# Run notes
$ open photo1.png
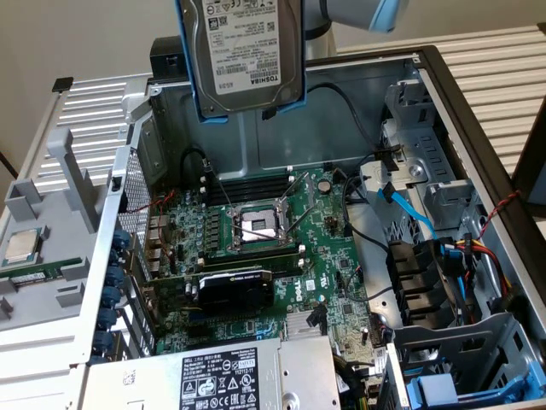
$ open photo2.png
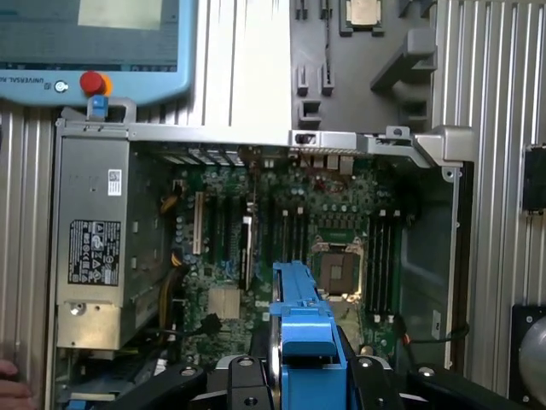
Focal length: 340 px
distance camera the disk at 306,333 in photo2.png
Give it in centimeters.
10.2
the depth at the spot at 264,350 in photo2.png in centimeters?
11.3
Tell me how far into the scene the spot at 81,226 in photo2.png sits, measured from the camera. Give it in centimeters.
33.0
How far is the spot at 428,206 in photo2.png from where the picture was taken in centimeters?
40.7
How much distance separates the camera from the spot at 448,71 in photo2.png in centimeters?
50.1
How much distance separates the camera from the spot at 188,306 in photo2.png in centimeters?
48.0
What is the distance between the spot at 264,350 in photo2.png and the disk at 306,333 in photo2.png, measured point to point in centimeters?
2.0
